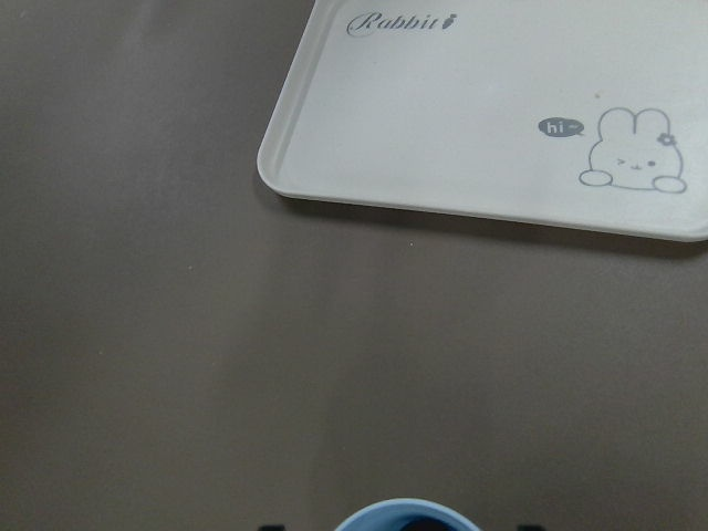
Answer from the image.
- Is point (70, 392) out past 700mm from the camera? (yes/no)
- No
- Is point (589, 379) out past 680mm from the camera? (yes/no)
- No
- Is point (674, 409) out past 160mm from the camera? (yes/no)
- Yes
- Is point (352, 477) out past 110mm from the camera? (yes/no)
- Yes
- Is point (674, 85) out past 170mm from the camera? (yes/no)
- Yes
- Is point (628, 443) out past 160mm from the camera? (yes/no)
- Yes
